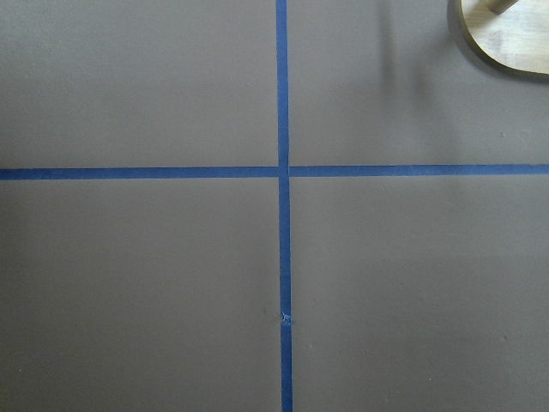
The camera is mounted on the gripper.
Would you say point (290, 175) sits under 500 mm away from the camera? Write 1 for yes and 0 for no.
Answer: 1
Give me the range from the camera to point (527, 60). Report lengths in millimetres. Use a full sentence.
Answer: Point (527, 60) has a depth from the camera of 368 mm.
How far from the camera would you say point (184, 103) is, in millimetres? Use a full sentence.
Answer: Point (184, 103) is at a depth of 358 mm.
